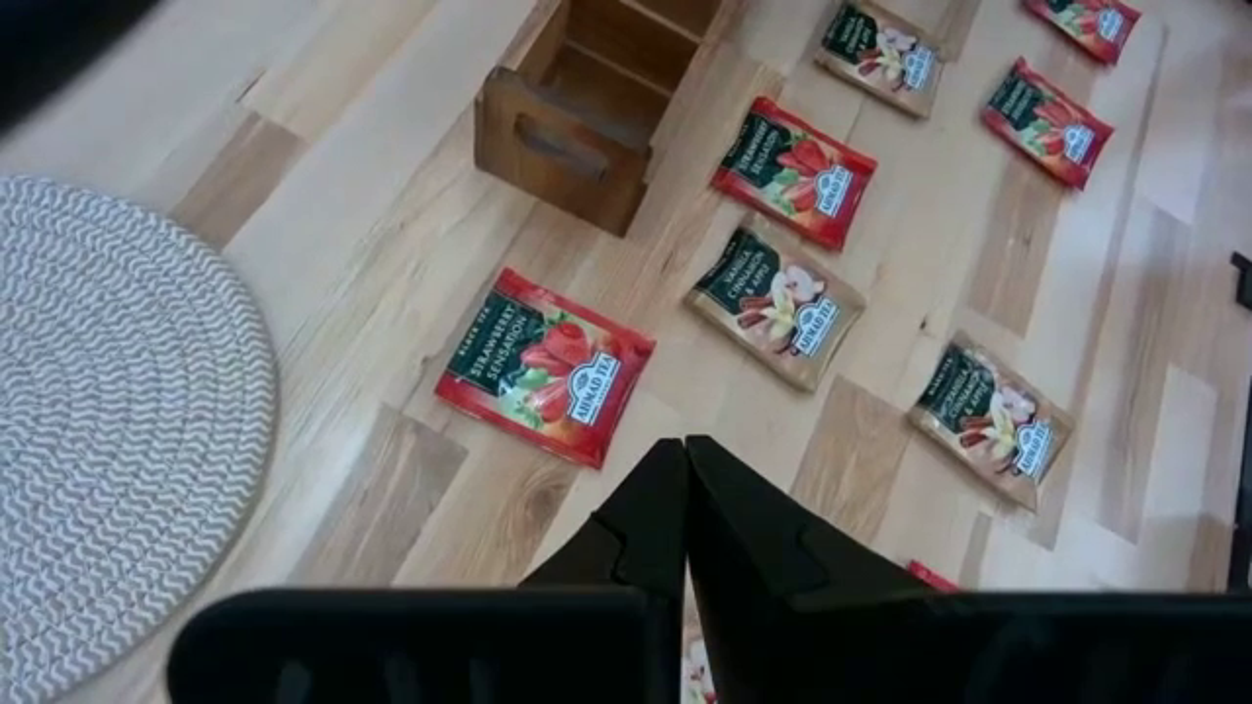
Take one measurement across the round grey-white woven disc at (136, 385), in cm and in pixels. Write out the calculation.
Physical size: about 16.2 cm
Endpoints: (136, 208), (136, 640)
Size in the image = 640 - 208 = 432 px
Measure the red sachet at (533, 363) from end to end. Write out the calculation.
Physical size: about 7.3 cm
Endpoints: (468, 331), (622, 408)
Size in the image = sqrt((622 - 468)^2 + (408 - 331)^2) = 172 px
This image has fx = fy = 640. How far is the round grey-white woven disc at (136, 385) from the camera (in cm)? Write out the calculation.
Distance = focal length * physical size / size in the image = 640 * 16.2 / 432 = 24.0 cm
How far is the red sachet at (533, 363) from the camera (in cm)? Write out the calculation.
Distance = focal length * physical size / size in the image = 640 * 7.3 / 172 = 27.2 cm
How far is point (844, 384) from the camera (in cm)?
30.5
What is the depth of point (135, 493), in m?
0.224
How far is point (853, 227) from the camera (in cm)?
33.2
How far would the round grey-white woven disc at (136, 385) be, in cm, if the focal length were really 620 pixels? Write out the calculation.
Distance = focal length * physical size / size in the image = 620 * 16.2 / 432 = 23.2 cm
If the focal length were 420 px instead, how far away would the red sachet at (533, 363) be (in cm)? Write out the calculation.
Distance = focal length * physical size / size in the image = 420 * 7.3 / 172 = 17.8 cm
